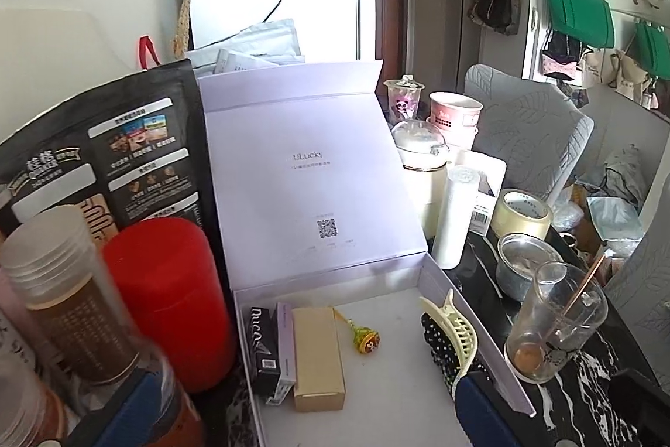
### Across, is the gold box near (320, 382) bigger than 0.067 metres?
No

### Compare the depth of the black packet near (262, 321) and the gold box near (320, 382); which is closer to the camera?
The gold box

### Roughly how far is the black packet near (262, 321) from the gold box near (320, 382) in the actual scene? No need to be exact.
About 0.09 metres

